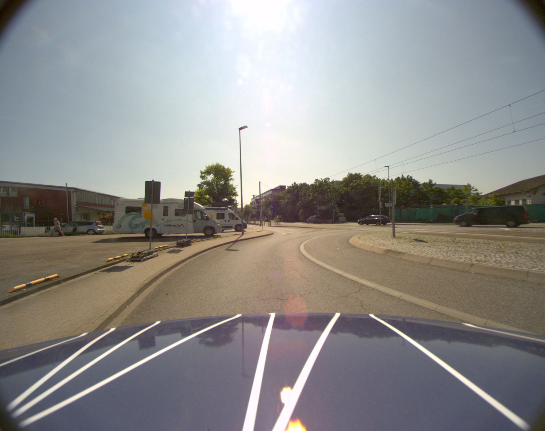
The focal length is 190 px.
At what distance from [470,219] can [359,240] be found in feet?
59.8

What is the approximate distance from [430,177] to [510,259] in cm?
6447

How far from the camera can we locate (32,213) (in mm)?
29654

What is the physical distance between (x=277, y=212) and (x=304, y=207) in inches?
921

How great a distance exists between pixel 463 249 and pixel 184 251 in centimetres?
1162

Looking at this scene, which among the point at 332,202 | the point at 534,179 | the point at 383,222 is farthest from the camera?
the point at 332,202

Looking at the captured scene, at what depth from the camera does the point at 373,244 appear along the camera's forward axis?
27.0ft

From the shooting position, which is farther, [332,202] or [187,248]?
[332,202]

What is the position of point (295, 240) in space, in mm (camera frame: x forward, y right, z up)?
(12641, 1428, -1521)

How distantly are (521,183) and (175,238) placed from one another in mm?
55564

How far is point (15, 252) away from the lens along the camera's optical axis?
317 inches

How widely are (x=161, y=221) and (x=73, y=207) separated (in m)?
34.4

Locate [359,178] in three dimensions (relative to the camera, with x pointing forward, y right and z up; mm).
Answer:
(45401, 20398, 9308)

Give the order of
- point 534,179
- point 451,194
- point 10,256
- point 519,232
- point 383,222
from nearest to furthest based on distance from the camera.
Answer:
1. point 10,256
2. point 519,232
3. point 383,222
4. point 534,179
5. point 451,194

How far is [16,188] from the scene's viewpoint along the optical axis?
3195 cm

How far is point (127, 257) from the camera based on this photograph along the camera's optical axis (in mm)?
7516

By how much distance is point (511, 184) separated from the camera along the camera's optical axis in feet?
129

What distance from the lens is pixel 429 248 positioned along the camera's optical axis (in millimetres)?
7133

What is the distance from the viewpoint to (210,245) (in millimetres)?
11495

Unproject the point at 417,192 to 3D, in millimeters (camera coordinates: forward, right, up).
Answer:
(49792, 37524, 6485)

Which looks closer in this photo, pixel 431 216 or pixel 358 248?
pixel 358 248

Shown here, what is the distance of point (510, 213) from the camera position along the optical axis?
55.6 feet

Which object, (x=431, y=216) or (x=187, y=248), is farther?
(x=431, y=216)
